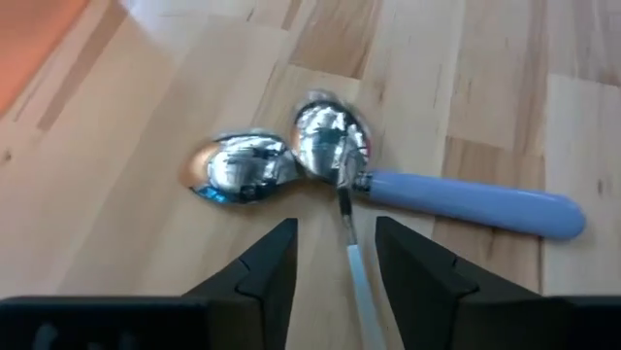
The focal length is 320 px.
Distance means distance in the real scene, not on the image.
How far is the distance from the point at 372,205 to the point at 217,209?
0.07 m

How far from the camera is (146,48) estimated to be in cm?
16.4

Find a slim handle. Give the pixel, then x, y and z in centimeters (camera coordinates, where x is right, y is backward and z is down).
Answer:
(351, 255), at (1.5, -12.3, 3.0)

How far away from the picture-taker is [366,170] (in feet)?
0.44

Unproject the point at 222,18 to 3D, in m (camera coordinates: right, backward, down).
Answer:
(-0.049, -0.171, -0.087)

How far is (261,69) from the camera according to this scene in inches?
6.22

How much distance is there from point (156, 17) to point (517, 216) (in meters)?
0.20

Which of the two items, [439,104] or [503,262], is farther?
[439,104]

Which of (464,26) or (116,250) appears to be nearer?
(116,250)

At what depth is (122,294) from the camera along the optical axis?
12.0 centimetres

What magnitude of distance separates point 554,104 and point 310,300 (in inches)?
5.69

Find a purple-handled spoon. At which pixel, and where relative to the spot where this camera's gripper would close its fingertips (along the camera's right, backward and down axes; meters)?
[466, 194], offset (0.051, -0.014, -0.012)

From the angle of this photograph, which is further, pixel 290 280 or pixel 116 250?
pixel 116 250

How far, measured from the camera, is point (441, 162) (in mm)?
138

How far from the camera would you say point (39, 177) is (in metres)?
0.14

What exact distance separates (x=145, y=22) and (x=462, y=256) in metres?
0.20

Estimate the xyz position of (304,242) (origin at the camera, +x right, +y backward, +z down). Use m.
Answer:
(-0.003, -0.126, 0.026)

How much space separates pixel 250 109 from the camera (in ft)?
0.49

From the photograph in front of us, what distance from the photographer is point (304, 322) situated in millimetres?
115
